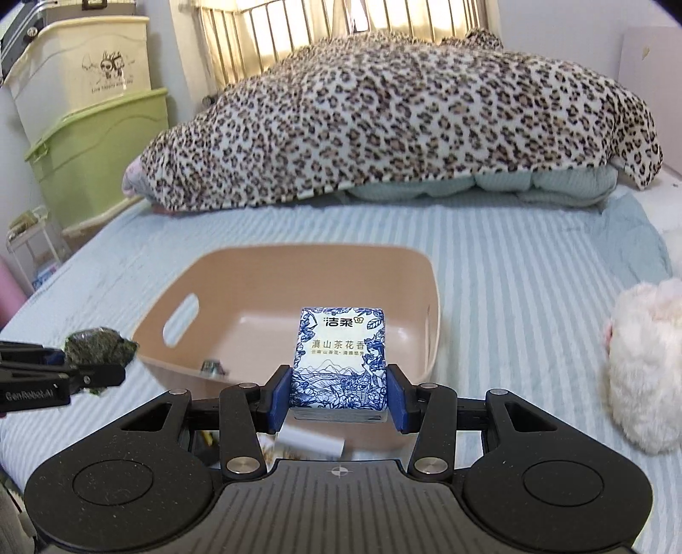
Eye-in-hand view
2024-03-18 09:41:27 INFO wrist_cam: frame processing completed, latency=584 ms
**Is it the case that the blue-and-white tissue pack at pixel column 339, row 354 lies farther from the camera than the white box at pixel column 309, row 445? Yes or no?**
No.

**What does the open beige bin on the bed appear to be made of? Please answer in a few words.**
Smooth plastic

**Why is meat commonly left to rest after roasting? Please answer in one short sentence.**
Resting helps the meat retain its juices when it is carved.

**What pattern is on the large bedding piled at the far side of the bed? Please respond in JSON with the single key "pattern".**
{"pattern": "leopard print"}

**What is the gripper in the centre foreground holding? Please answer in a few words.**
A blue-and-white pack with Chinese lettering

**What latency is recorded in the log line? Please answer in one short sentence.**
The recorded latency is 584 ms.

**how far apart point column 82, row 350 and the blue-and-white tissue pack at pixel column 339, row 354
Measure in cm.**
Approx. 19.7 cm.

